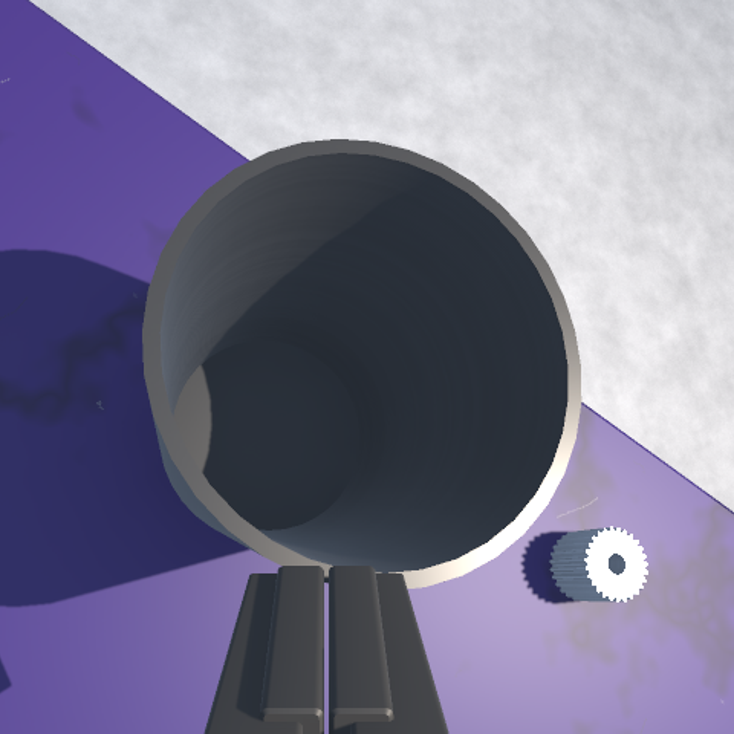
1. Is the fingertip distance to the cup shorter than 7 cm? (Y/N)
N
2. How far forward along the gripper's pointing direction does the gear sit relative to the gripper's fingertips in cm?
approximately 10 cm
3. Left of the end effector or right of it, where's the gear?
right
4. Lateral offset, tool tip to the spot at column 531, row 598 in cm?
right 6 cm
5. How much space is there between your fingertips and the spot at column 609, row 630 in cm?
approximately 15 cm
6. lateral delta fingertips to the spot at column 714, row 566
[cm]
right 13 cm
